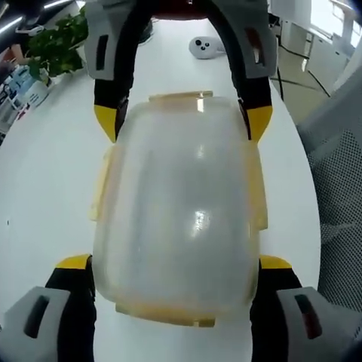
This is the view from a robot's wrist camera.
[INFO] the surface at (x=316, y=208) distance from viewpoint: 14.2 cm
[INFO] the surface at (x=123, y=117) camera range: 12.3 cm
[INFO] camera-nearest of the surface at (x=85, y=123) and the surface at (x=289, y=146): the surface at (x=289, y=146)
